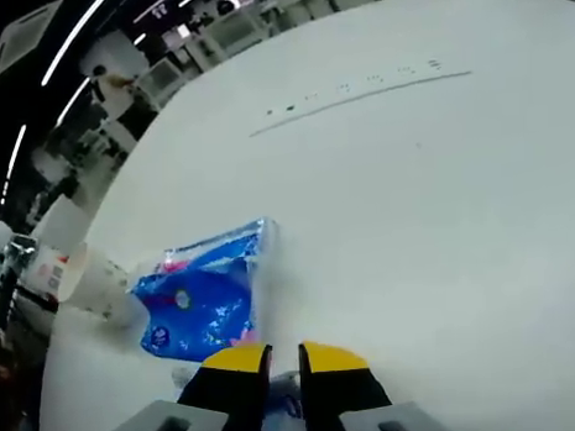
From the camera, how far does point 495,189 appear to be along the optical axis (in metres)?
0.14

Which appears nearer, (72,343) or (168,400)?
(168,400)

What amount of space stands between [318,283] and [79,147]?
200.89 inches

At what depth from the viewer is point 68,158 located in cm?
348.5

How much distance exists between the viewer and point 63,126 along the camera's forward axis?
3.24 metres

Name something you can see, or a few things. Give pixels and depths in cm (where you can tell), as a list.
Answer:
- tissue pack (197, 305): 18.9 cm
- cable strip (359, 95)
- cup (93, 282): 17.9 cm

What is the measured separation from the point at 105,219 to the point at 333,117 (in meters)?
0.47

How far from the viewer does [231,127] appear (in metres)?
0.38

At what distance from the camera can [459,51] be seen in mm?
249

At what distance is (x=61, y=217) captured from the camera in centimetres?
130.3

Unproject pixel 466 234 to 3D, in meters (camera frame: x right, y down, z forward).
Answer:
(0.111, 0.011, 0.136)

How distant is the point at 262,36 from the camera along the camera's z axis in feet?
6.44

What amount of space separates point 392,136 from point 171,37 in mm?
3444

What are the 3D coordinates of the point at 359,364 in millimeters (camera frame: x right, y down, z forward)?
(27, 55, 84)

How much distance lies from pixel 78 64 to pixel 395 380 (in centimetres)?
553.1

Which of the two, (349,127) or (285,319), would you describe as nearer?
(285,319)

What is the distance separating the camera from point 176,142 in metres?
0.47

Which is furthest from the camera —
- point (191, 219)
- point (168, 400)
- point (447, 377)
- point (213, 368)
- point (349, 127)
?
point (191, 219)
